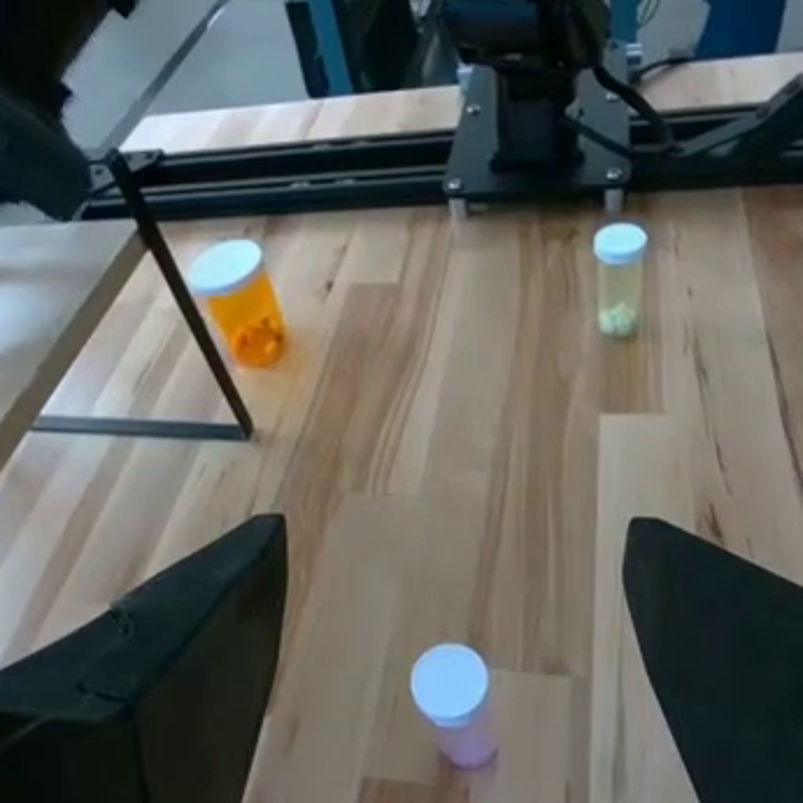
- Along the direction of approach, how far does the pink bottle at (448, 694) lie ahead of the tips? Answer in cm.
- 10.7 cm forward.
